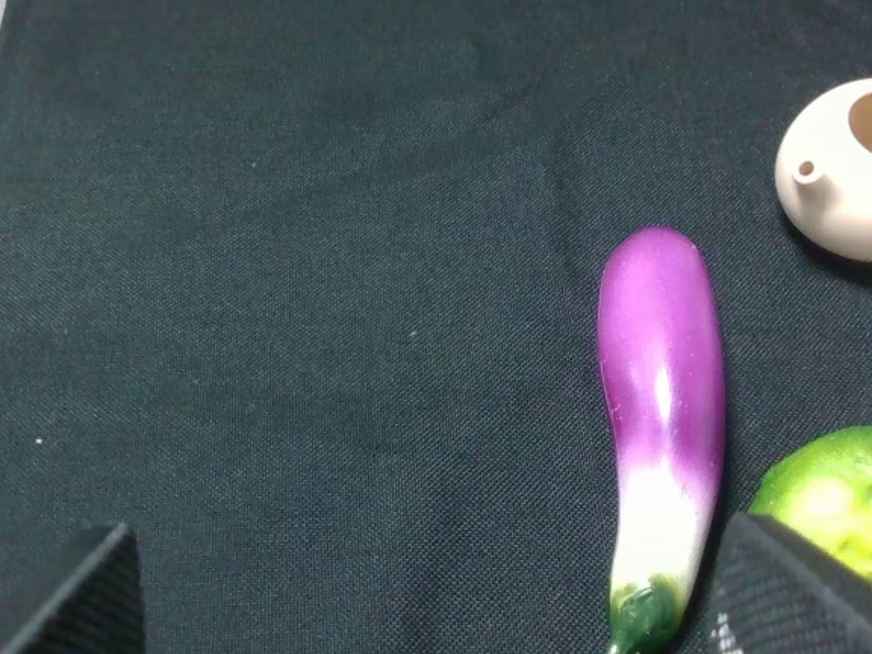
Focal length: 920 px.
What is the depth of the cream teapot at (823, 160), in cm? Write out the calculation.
True size ≈ 7.0 cm
Opposite edges: (823, 94), (823, 247)
Size in pixels = 247 - 94 = 153 px
Depth = focal length * true size / size in pixels = 920 * 7.0 / 153 = 42.1 cm
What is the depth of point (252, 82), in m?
0.512
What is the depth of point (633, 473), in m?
0.353
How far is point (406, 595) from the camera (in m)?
0.358
